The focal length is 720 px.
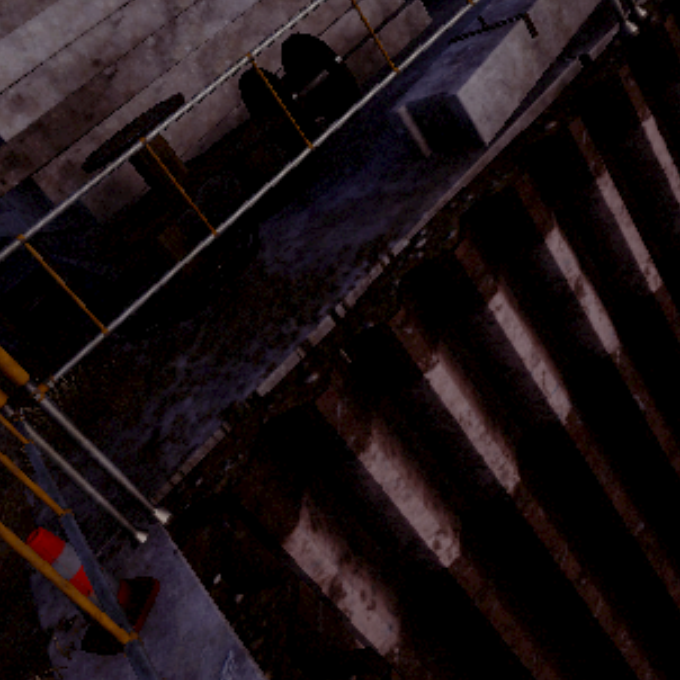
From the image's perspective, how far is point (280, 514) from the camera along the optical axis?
321 cm

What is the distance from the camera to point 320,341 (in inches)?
144

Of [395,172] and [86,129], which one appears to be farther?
[86,129]

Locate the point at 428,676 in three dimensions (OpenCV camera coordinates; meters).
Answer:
(0.42, 1.61, 3.86)

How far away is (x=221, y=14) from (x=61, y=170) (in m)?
1.89

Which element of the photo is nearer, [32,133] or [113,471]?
[113,471]

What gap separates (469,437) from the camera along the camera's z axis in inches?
147

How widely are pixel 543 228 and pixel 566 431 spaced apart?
114cm

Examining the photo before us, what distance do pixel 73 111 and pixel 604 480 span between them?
455 centimetres

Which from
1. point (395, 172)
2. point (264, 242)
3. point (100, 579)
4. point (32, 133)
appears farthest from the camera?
point (32, 133)

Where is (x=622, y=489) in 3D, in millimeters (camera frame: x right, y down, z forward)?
(1643, 836, 4489)

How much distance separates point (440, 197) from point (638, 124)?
1.24 m

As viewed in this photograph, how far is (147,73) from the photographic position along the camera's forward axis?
557 cm

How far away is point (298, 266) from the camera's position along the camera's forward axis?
170 inches

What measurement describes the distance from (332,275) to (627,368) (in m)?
1.81

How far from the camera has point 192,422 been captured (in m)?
3.65

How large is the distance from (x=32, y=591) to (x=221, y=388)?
1.21 m

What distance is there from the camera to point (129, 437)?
12.8 feet

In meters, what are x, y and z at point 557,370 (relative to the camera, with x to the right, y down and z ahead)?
(1.21, 0.14, 4.18)

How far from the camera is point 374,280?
3.77 metres

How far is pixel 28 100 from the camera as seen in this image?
201 inches

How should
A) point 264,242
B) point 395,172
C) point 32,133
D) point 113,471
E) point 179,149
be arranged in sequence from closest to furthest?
point 113,471
point 395,172
point 264,242
point 32,133
point 179,149

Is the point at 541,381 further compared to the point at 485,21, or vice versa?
the point at 485,21
